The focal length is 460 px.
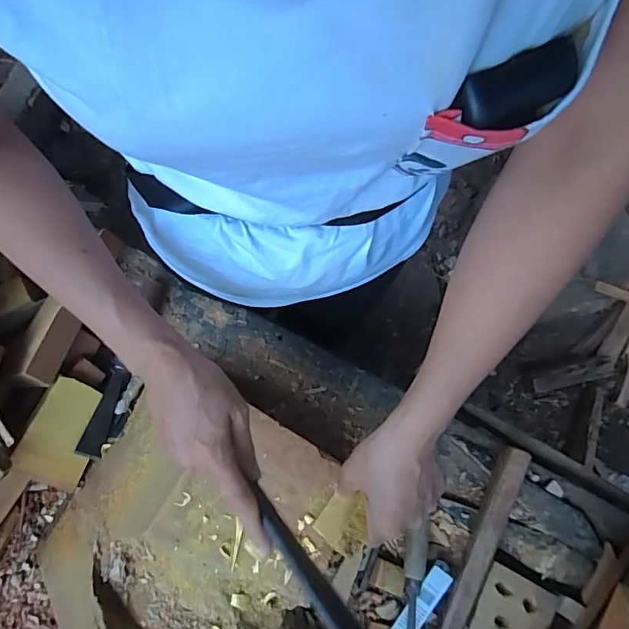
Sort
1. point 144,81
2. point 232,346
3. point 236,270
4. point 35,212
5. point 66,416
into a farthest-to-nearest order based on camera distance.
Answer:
1. point 232,346
2. point 66,416
3. point 236,270
4. point 35,212
5. point 144,81

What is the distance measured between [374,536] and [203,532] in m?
0.18

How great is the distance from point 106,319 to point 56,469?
1.097 feet

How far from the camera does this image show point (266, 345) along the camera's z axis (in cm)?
67.6

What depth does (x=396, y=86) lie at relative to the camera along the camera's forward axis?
182mm

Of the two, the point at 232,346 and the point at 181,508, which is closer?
the point at 181,508

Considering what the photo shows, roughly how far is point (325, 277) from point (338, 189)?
0.474 feet

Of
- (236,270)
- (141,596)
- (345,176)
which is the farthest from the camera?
(141,596)

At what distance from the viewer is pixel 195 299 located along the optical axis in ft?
2.23

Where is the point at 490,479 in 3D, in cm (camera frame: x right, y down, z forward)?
(22.9, 22.5, 64.4)

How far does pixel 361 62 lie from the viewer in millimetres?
177

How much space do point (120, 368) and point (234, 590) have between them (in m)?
0.33

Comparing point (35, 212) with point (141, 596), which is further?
point (141, 596)

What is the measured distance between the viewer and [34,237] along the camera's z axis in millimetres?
317

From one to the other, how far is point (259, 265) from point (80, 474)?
1.360 ft

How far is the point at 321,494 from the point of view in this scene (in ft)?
1.57

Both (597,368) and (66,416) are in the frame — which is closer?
(66,416)

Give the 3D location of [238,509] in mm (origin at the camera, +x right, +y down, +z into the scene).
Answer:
(-59, 149, 334)

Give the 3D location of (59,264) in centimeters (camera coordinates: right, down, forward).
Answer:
(-19.4, -3.7, 32.8)

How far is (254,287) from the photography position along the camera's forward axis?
16.93 inches

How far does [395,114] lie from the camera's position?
7.52 inches

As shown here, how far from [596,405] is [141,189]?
1369mm

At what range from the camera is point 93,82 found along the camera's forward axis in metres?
0.17
